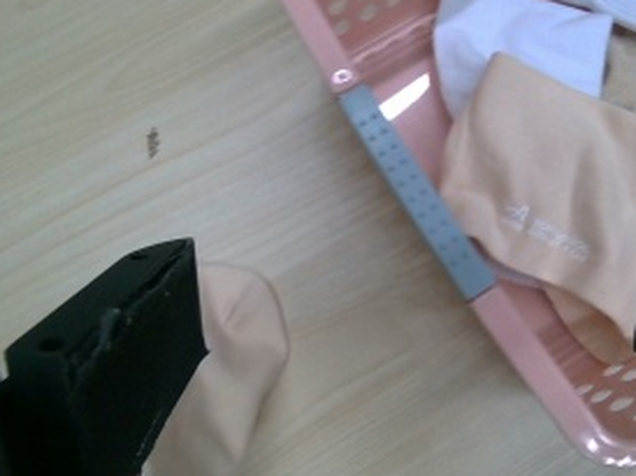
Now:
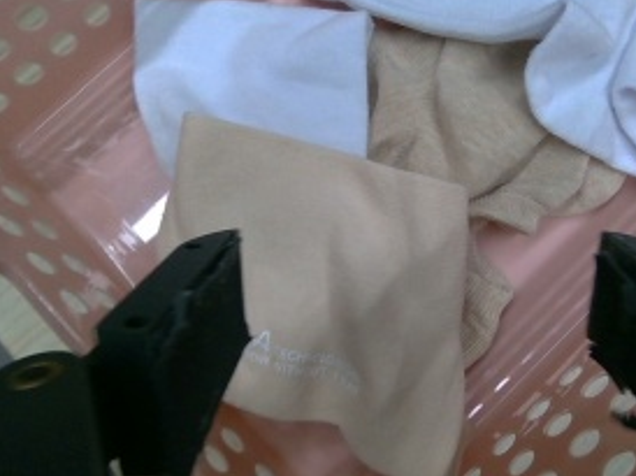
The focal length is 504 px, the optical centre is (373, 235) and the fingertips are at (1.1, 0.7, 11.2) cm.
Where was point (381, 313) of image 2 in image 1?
[612, 206]
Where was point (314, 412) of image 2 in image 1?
[545, 271]
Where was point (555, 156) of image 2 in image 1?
out of view
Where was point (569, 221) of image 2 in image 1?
out of view
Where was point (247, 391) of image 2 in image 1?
[502, 246]
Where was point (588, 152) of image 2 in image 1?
out of view
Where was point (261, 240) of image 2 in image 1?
[533, 144]
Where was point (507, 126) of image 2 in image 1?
out of view
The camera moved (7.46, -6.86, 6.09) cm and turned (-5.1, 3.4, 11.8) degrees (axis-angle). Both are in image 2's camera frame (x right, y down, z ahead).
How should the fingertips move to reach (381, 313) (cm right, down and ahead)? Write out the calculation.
In image 1: (612, 206)
Lens distortion: small
Without the rotation = (612, 206) rotated by (5.1, -3.4, -11.8) degrees = (564, 117)
Parallax in y = 117 − 313 = -196 px
Pixels from centre = 117 − 235 = -118 px
Depth = (focal length × move down − pixels from centre × move ahead) ÷ parallax = (504 × (-6.86) − (-118) × 6.09) ÷ (-196) = (-3457.44 − (-718.62)) ÷ (-196) = -2738.82 ÷ (-196) = 14.0 cm
Right of the camera = (x − centre x) × depth ÷ focal length = (381 − 373) × 14.0 ÷ 504 = 0.2 cm
Down from the camera = (y − centre y) × depth ÷ focal length = (313 − 235) × 14.0 ÷ 504 = 2.2 cm
From the fingertips = (right, down, depth) − fingertips = (0.2, 2.2, 14.0) − (1.1, 0.7, 11.2) = (-0.9, 1.5, 2.8) cm
Between the fingers? no
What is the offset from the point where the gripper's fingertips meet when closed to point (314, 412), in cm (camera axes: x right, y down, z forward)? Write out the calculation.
In image 1: (545, 271)
Lens distortion: small
Without the rotation = (545, 271) rotated by (5.1, -3.4, -11.8) degrees = (512, 194)
Parallax in y = 194 − 412 = -218 px
Pixels from centre = 194 − 235 = -41 px
Depth = (focal length × move down − pixels from centre × move ahead) ÷ parallax = (504 × (-6.86) − (-41) × 6.09) ÷ (-218) = (-3457.44 − (-249.69)) ÷ (-218) = -3207.75 ÷ (-218) = 14.7 cm
Right of the camera = (x − centre x) × depth ÷ focal length = (314 − 373) × 14.7 ÷ 504 = -1.7 cm
Down from the camera = (y − centre y) × depth ÷ focal length = (412 − 235) × 14.7 ÷ 504 = 5.2 cm
From the fingertips = (right, down, depth) − fingertips = (-1.7, 5.2, 14.7) − (1.1, 0.7, 11.2) = (-2.8, 4.5, 3.5) cm
Between the fingers? no
